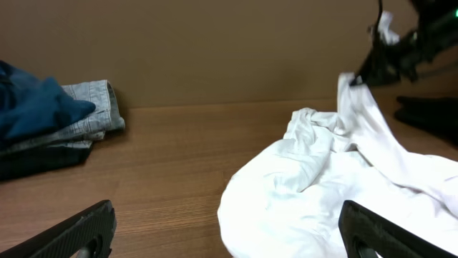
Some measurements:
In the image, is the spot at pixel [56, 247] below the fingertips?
yes
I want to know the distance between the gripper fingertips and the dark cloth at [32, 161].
approx 16.0 inches
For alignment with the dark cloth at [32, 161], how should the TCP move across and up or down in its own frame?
left: 12.1 inches; down: 5.2 inches
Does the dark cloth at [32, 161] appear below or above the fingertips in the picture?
above
